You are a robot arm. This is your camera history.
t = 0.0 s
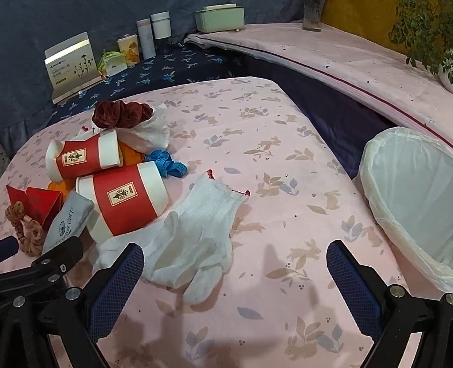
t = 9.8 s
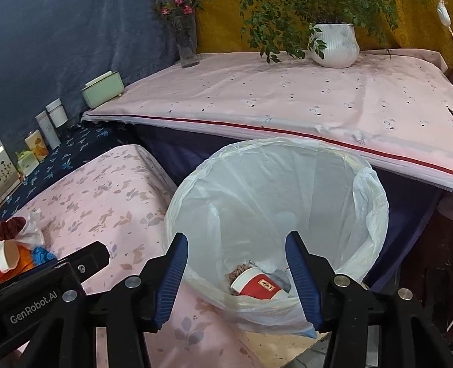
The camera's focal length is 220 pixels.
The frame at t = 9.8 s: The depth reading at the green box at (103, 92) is 82.7 cm.
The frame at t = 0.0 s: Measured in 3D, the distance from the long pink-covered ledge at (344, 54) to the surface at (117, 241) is 70.0 cm.
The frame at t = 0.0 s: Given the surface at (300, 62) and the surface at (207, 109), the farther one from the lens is the surface at (300, 62).
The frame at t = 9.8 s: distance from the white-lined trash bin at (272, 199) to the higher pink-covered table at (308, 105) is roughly 17.6 cm
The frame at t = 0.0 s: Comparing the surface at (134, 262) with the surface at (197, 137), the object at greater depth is the surface at (197, 137).
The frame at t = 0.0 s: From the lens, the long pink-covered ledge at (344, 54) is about 51.4 cm away.
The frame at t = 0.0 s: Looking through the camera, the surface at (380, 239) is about 17.2 cm away.
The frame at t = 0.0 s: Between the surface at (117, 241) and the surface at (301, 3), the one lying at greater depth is the surface at (301, 3).
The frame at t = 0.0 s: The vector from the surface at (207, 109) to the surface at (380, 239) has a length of 31.6 cm.
